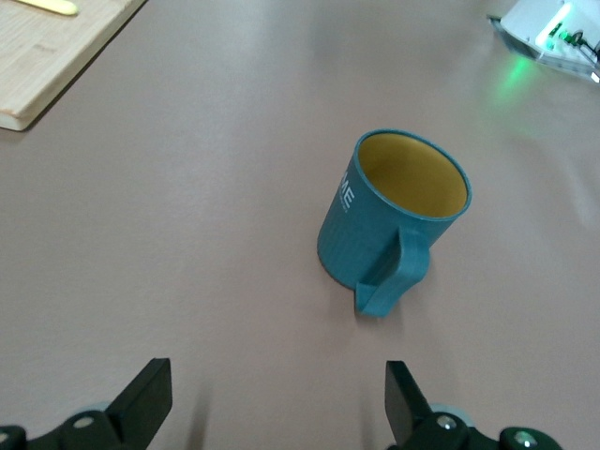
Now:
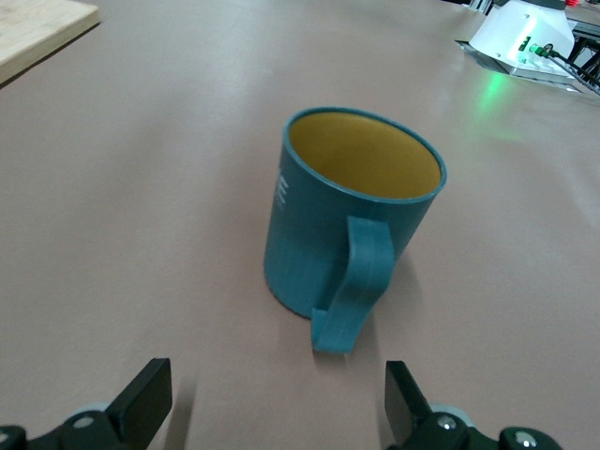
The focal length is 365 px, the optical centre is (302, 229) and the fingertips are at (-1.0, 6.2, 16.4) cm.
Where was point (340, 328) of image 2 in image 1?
[382, 300]
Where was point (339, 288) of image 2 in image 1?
[388, 276]
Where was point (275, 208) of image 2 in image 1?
[338, 207]
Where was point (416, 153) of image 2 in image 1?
[450, 174]
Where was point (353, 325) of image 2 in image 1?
[392, 300]
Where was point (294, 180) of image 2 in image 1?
[360, 194]
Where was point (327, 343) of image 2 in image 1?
[371, 310]
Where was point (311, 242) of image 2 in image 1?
[366, 239]
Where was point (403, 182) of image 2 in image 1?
[439, 199]
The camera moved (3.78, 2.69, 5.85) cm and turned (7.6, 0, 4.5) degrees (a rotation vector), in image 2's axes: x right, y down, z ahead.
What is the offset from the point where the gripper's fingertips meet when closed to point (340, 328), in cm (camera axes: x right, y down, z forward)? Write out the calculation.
Match in image 1: (382, 300)
Lens distortion: small
With the camera's turn undone = (382, 300) rotated by (-7.6, 0, -4.5) degrees = (392, 345)
Disparity in x = 392 − 340 = 52 px
Pixels from centre = 392 − 302 = 90 px
Depth = (focal length × move right − pixels from centre × move ahead) ÷ disparity = (365 × 3.78 − 90 × 5.85) ÷ 52 = (1379.7 − 526.5) ÷ 52 = 853.2 ÷ 52 = 16.4 cm
Right of the camera = (x − centre x) × depth ÷ focal length = (340 − 302) × 16.4 ÷ 365 = 1.7 cm
Down from the camera = (y − centre y) × depth ÷ focal length = (328 − 229) × 16.4 ÷ 365 = 4.4 cm
From the fingertips = (right, down, depth) − fingertips = (1.7, 4.4, 16.4) − (-1.0, 6.2, 16.4) = (2.7, -1.8, 0.0) cm
Between the fingers? maybe
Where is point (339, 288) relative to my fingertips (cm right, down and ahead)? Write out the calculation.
Match in image 1: (388, 276)
Lens distortion: small
With the camera's turn undone = (388, 276) rotated by (-7.6, 0, -4.5) degrees = (396, 319)
Disparity in x = 396 − 339 = 57 px
Pixels from centre = 396 − 302 = 94 px
Depth = (focal length × move right − pixels from centre × move ahead) ÷ disparity = (365 × 3.78 − 94 × 5.85) ÷ 57 = (1379.7 − 549.9) ÷ 57 = 829.8 ÷ 57 = 14.6 cm
Right of the camera = (x − centre x) × depth ÷ focal length = (339 − 302) × 14.6 ÷ 365 = 1.5 cm
Down from the camera = (y − centre y) × depth ÷ focal length = (288 − 229) × 14.6 ÷ 365 = 2.4 cm
From the fingertips = (right, down, depth) − fingertips = (1.5, 2.4, 14.6) − (-1.0, 6.2, 16.4) = (2.5, -3.8, -1.8) cm
Between the fingers? no
